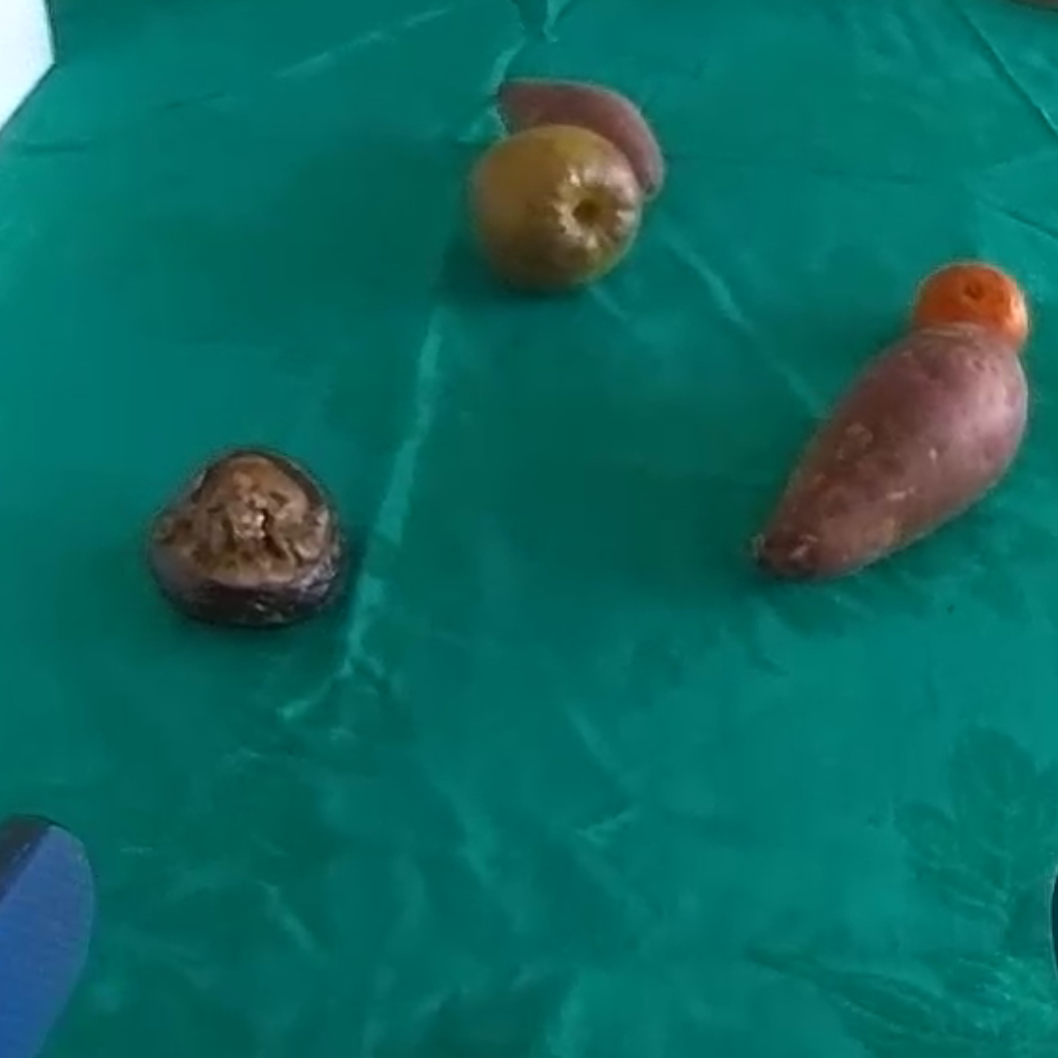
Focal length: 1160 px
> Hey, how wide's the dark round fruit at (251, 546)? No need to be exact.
0.04 m
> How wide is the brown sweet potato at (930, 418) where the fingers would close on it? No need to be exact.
0.04 m
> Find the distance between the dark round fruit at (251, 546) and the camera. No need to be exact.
0.22 m
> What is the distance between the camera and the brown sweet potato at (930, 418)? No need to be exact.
0.24 m
